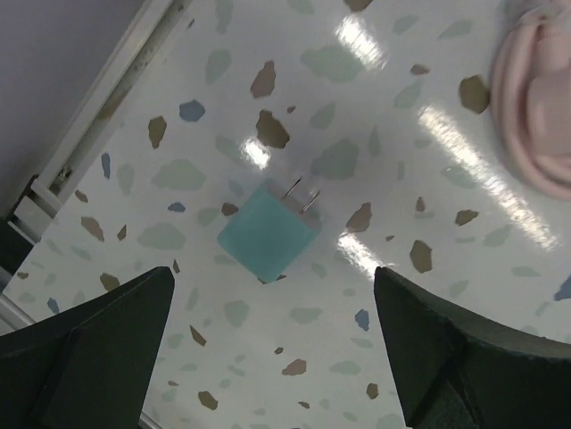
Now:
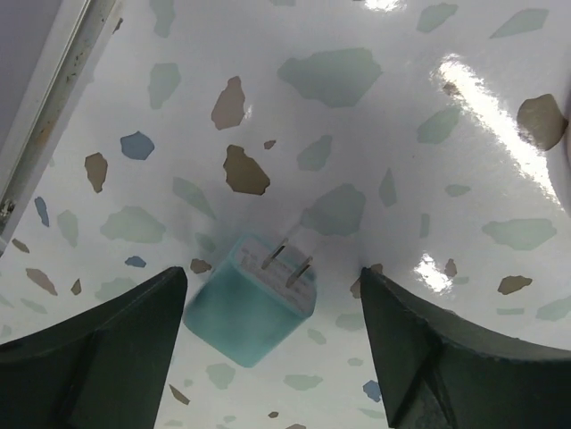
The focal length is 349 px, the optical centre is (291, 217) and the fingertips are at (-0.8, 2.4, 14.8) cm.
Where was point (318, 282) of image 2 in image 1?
[322, 219]
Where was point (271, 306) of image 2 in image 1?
[290, 223]
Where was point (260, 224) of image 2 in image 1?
[279, 171]
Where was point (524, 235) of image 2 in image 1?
[470, 177]
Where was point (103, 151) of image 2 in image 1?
[164, 115]
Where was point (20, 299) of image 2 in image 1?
[70, 247]
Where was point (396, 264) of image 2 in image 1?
[381, 201]
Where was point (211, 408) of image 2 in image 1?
[225, 348]
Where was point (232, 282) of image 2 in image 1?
[260, 205]
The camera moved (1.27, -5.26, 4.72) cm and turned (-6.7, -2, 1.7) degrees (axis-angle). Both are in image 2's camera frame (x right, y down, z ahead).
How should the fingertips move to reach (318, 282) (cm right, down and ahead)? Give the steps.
In image 1: (322, 219)
Lens distortion: small
With the camera's turn undone = (322, 219) rotated by (6.7, 2, -1.7) degrees = (334, 177)
Shift in y = 177 - 282 = -105 px
Pixels from centre = 177 - 217 = -40 px
Depth = (focal length * move down - pixels from centre * move ahead) / shift = (349 * (-5.26) - (-40) * 4.72) / (-105) = (-1835.74 - (-188.8)) / (-105) = -1646.94 / (-105) = 15.7 cm
Right of the camera = (x - centre x) * depth / focal length = (318 - 291) * 15.7 / 349 = 1.2 cm
Down from the camera = (y - centre y) * depth / focal length = (282 - 217) * 15.7 / 349 = 2.9 cm
Offset = (right, down, depth) - fingertips = (1.2, 2.9, 15.7) - (-0.8, 2.4, 14.8) = (2.0, 0.5, 0.9) cm
Would the fingertips close on that exact spot? maybe
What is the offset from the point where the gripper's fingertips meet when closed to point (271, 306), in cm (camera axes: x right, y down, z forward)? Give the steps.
In image 1: (290, 223)
Lens distortion: small
With the camera's turn undone = (290, 223) rotated by (6.7, 2, -1.7) degrees = (302, 182)
Shift in y = 182 - 306 = -124 px
Pixels from centre = 182 - 217 = -35 px
Depth = (focal length * move down - pixels from centre * move ahead) / shift = (349 * (-5.26) - (-35) * 4.72) / (-124) = (-1835.74 - (-165.2)) / (-124) = -1670.54 / (-124) = 13.5 cm
Right of the camera = (x - centre x) * depth / focal length = (271 - 291) * 13.5 / 349 = -0.8 cm
Down from the camera = (y - centre y) * depth / focal length = (306 - 217) * 13.5 / 349 = 3.4 cm
Offset = (right, down, depth) - fingertips = (-0.8, 3.4, 13.5) - (-0.8, 2.4, 14.8) = (0.0, 1.0, -1.3) cm
Would the fingertips close on that exact spot? yes
